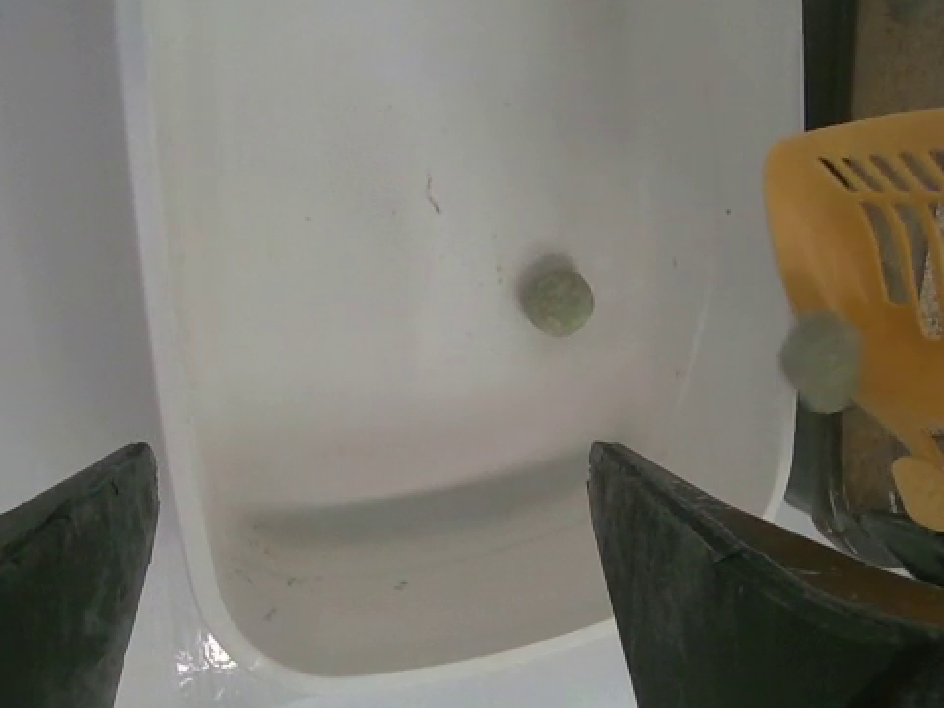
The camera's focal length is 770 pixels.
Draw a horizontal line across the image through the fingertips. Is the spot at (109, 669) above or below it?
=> Below.
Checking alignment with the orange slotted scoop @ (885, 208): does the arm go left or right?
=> Right.
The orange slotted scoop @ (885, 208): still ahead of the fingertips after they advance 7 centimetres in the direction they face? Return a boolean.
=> True
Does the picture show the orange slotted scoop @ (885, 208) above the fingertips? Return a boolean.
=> True.
